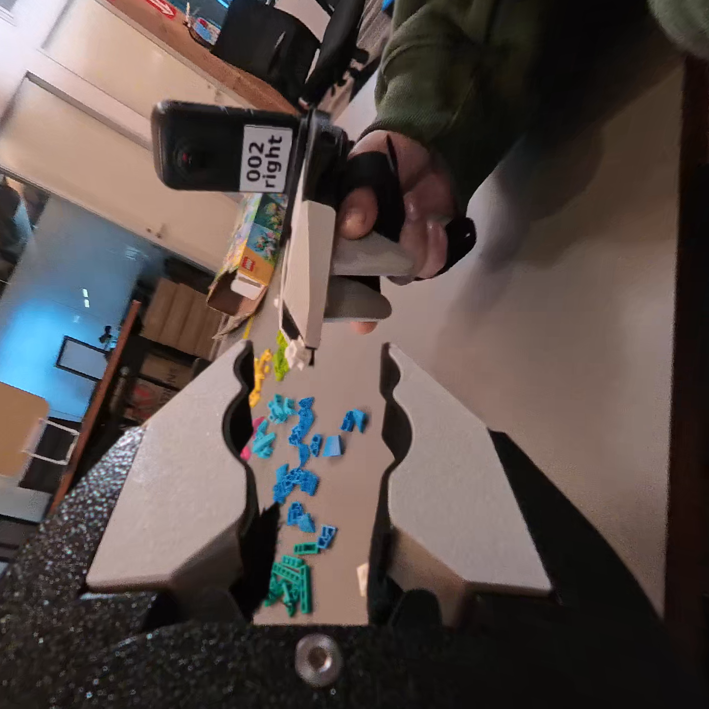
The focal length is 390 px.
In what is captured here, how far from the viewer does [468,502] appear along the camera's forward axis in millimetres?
76

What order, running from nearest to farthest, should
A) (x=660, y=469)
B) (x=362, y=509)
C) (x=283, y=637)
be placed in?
1. (x=283, y=637)
2. (x=660, y=469)
3. (x=362, y=509)

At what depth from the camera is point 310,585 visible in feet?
0.908

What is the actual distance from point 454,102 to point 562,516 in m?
0.232

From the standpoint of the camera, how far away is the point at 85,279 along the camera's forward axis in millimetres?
3545

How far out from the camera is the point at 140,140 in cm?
399.0

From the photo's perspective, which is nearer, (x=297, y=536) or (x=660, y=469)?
(x=660, y=469)

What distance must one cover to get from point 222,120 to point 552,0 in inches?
7.00

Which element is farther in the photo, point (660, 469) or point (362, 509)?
point (362, 509)

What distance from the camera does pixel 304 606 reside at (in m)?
0.267

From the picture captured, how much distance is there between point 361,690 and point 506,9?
288mm

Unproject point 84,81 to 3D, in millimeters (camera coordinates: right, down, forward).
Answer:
(-2632, -2610, 3769)

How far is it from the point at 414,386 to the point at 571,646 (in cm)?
6.5

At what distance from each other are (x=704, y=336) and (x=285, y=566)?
297mm

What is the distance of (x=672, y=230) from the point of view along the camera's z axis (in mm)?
188

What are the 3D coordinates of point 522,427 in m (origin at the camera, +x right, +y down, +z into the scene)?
(0.081, 0.038, 0.202)

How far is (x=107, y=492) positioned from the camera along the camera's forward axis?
6.9 centimetres

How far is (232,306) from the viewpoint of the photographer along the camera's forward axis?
789 millimetres

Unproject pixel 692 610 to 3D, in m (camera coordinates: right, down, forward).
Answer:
(0.109, 0.085, 0.135)

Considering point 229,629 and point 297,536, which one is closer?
point 229,629

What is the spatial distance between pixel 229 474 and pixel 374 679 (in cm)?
4.5

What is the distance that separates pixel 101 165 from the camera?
148.65 inches

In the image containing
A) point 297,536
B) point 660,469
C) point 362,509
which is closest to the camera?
point 660,469
